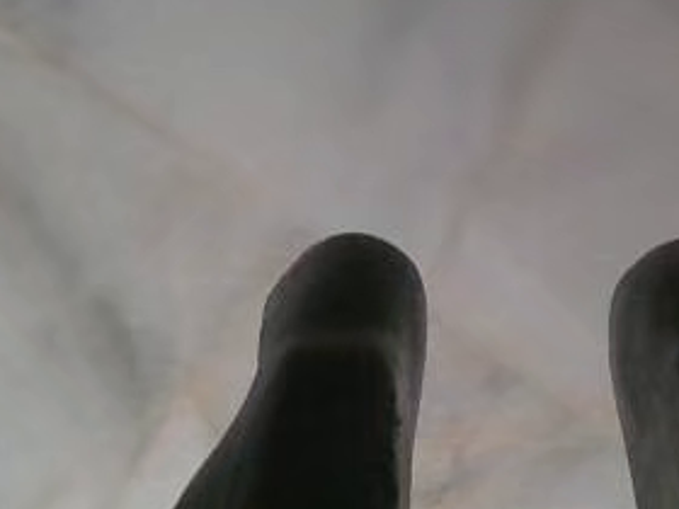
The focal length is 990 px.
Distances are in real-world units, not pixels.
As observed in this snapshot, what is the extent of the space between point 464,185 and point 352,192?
0.238 ft

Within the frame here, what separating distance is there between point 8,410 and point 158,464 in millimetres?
117

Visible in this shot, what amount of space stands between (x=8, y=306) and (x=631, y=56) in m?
0.451

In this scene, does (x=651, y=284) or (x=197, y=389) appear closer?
(x=651, y=284)

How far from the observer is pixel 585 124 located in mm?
608

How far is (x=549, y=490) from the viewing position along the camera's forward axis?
24.10 inches

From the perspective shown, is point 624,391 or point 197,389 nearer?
point 624,391

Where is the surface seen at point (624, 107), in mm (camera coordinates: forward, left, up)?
(602, -175, 90)

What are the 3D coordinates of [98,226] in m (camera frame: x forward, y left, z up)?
(0.697, 0.162, 0.019)

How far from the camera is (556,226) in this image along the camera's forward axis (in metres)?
0.612

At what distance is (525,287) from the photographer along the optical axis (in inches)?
24.28

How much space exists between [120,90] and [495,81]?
255 mm

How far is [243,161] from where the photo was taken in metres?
0.669

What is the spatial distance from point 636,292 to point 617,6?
553 mm

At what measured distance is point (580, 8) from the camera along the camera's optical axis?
61.0 centimetres

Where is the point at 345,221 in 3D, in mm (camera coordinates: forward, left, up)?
(649, -4, 21)

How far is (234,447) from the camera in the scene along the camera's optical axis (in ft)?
0.237

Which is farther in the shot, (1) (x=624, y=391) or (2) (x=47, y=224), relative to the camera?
(2) (x=47, y=224)

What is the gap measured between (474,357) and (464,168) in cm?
11.9

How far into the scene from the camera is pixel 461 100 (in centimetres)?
63.0

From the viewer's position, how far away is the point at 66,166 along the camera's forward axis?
70.5cm
